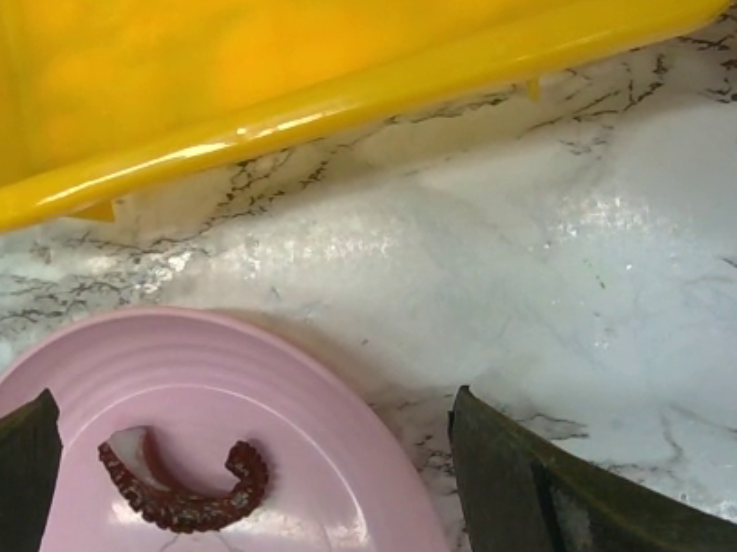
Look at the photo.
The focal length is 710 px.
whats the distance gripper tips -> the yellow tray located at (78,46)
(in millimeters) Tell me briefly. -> The distance from the fingertips to the yellow tray located at (78,46) is 189mm.
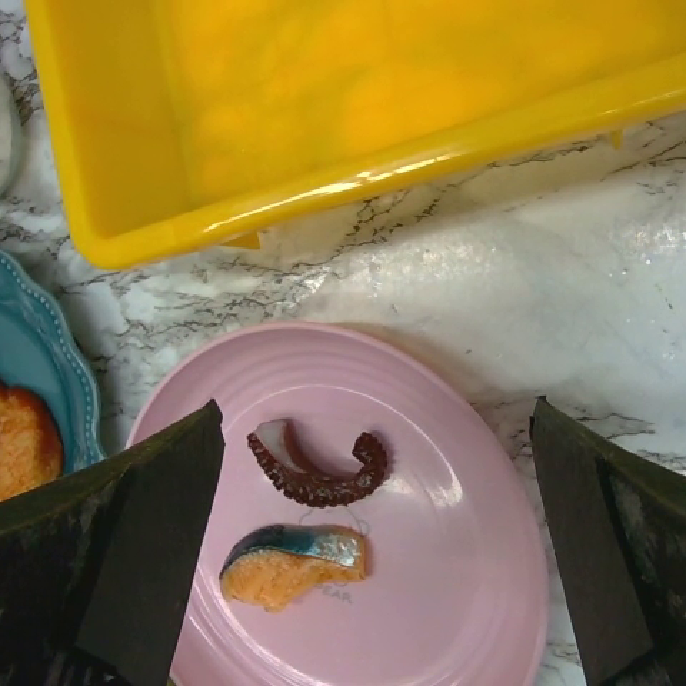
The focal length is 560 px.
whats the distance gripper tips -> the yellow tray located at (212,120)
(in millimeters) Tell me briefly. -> The distance from the fingertips to the yellow tray located at (212,120) is 183mm.
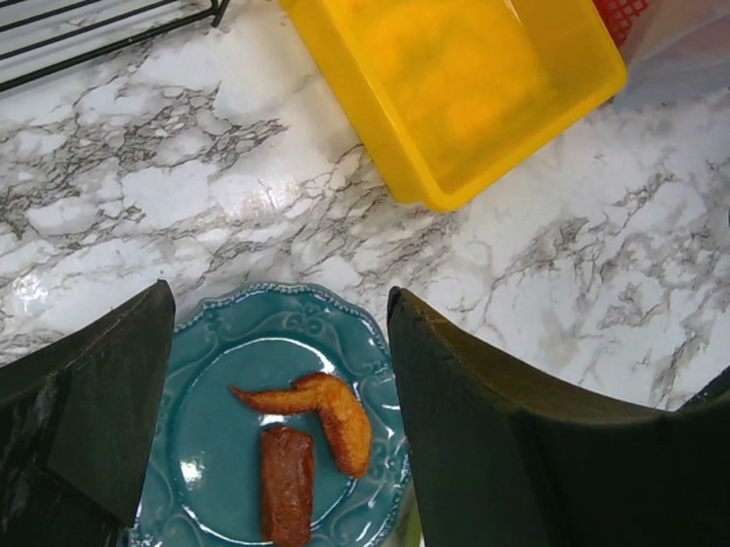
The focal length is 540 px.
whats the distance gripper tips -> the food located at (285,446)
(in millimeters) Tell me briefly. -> The distance from the fingertips to the food located at (285,446) is 223mm.
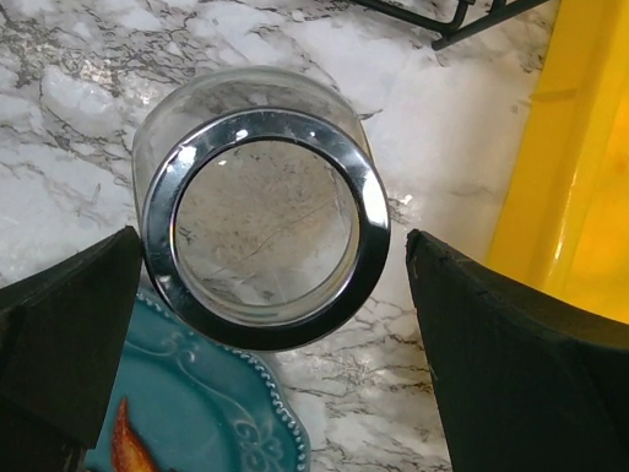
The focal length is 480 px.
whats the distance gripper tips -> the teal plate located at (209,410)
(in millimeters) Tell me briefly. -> The distance from the fingertips to the teal plate located at (209,410) is 126mm.
